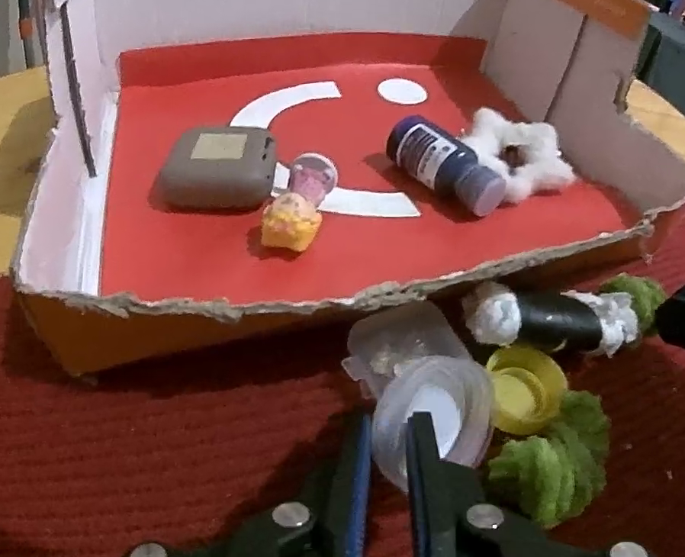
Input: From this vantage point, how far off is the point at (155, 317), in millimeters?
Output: 110 mm
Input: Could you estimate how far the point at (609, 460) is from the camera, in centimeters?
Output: 13.5 cm
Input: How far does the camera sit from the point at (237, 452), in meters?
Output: 0.129 m
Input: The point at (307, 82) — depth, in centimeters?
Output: 28.4 cm
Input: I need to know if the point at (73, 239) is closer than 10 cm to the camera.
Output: No
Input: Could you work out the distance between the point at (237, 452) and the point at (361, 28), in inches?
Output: 10.7 in
